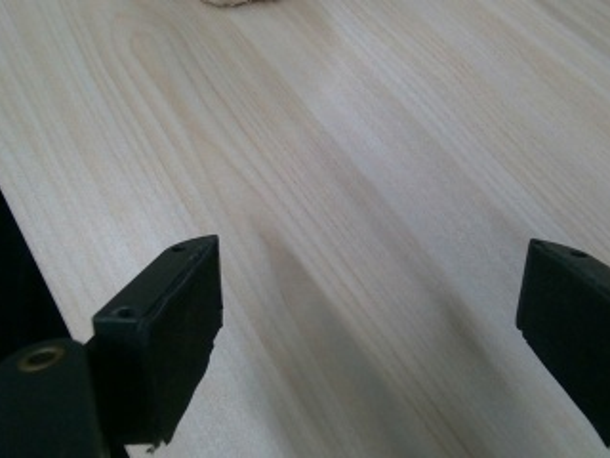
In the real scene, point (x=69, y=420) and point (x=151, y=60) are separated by fifteen centimetres, point to point.
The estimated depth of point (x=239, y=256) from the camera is fourteen centimetres.
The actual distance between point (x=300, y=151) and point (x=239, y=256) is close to four centimetres.
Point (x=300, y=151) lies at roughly fifteen centimetres from the camera.
